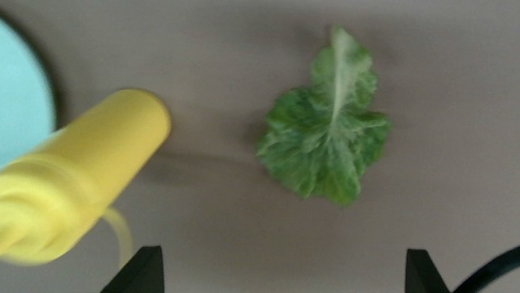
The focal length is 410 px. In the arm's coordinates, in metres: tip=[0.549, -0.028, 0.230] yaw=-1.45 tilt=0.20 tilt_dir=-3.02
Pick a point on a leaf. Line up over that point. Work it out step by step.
Leaf: at (320, 141)
Spot straight below the gripper: (300, 93)
Error right in the image ≈ 0.018 m
Error up in the image ≈ -0.042 m
Image right, in the arm's axes = (cos(yaw), sin(yaw)) = (cos(-1.45), sin(-1.45)) = (0.121, -0.993)
Image up, in the arm's axes = (-sin(yaw), cos(yaw)) = (0.993, 0.121)
Move = error right × image right + error up × image up = 0.018 × (0.121, -0.993) + (-0.042) × (0.993, 0.121) = (-0.040, -0.023) m
New position = tip + move = (0.549, -0.028) + (-0.040, -0.023) = (0.509, -0.051) m
Length of the move = √((-0.040)² + (-0.023)²) = 0.046 m
Lined up before the move (within 0.02 m)? 0.046 ≥ 0.02, so no
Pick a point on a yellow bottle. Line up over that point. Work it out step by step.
Yellow bottle: at (31, 212)
Spot straight below the gripper: (300, 93)
Error right in the image ≈ -0.146 m
Error up in the image ≈ -0.018 m
Image right, in the arm's axes = (cos(yaw), sin(yaw)) = (cos(-1.45), sin(-1.45)) = (0.121, -0.993)
Image up, in the arm's axes = (-sin(yaw), cos(yaw)) = (0.993, 0.121)
Move = error right × image right + error up × image up = -0.146 × (0.121, -0.993) + (-0.018) × (0.993, 0.121) = (-0.036, 0.143) m
New position = tip + move = (0.549, -0.028) + (-0.036, 0.143) = (0.513, 0.115) m
Length of the move = √((-0.036)² + 0.143²) = 0.147 m
Lined up before the move (within 0.02 m)? 0.147 ≥ 0.02, so no
